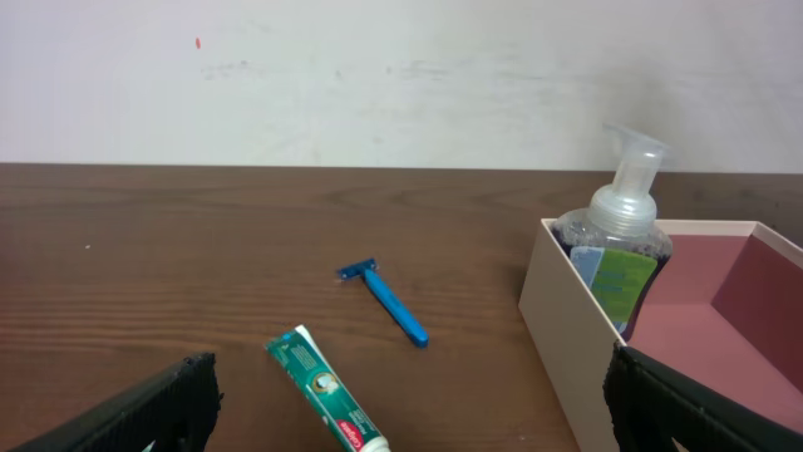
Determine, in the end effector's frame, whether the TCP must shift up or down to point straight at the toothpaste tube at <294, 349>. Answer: down
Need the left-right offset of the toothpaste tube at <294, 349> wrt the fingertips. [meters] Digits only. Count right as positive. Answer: -0.080
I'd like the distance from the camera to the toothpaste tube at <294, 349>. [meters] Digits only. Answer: 0.299
